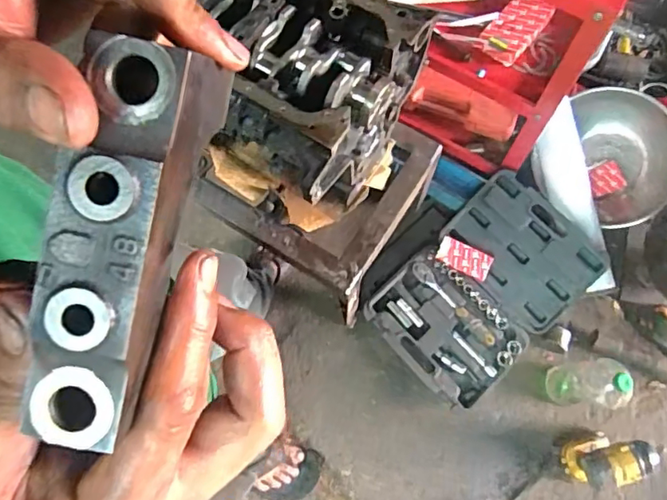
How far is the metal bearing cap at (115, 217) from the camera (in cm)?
15.0
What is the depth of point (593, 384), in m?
1.085
